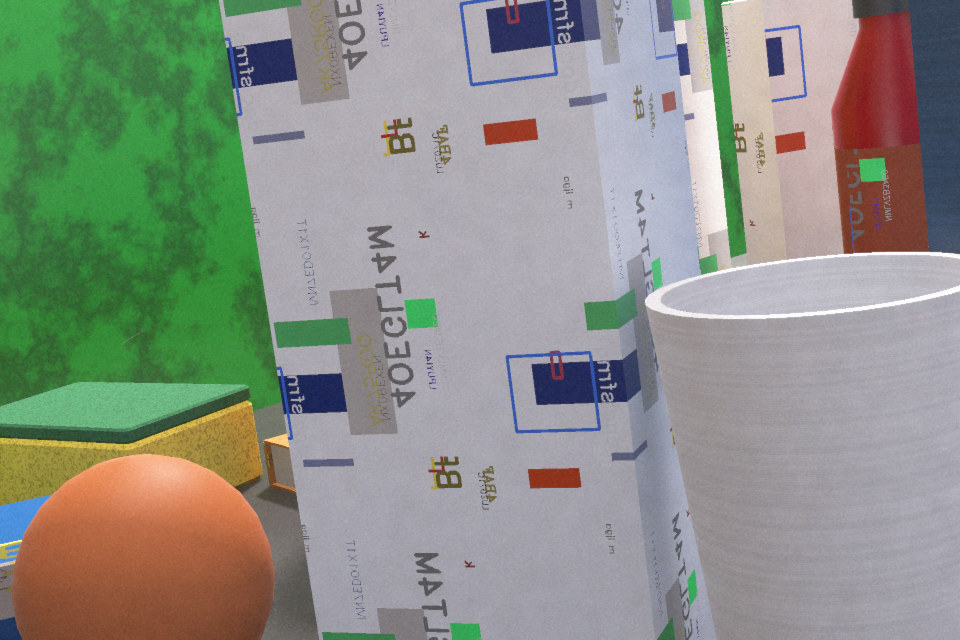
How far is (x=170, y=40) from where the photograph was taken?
1.075 m

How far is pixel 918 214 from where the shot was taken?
0.627 m

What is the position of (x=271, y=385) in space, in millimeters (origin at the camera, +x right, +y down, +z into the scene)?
(-159, 50, 1148)

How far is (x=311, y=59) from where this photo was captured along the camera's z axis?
31.2cm

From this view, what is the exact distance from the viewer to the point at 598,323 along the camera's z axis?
11.83 inches

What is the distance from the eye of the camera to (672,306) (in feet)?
0.993

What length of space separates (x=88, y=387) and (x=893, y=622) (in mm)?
454

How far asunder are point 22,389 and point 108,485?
658mm

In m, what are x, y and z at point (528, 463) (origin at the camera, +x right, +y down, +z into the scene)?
(0.010, 0.030, 0.313)

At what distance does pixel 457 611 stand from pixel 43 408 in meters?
0.342

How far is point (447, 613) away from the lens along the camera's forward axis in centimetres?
32.7

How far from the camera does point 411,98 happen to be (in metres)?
0.306

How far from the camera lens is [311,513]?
0.335m

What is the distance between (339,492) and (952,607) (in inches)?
5.16

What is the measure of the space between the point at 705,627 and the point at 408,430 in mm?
86

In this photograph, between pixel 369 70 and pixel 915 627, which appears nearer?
pixel 915 627

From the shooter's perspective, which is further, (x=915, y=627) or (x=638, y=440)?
(x=638, y=440)

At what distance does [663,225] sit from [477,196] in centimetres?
5.0

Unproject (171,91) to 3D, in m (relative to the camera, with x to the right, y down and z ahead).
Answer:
(-0.221, -0.163, 1.077)

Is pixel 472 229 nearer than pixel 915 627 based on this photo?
No

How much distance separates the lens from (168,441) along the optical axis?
574 millimetres
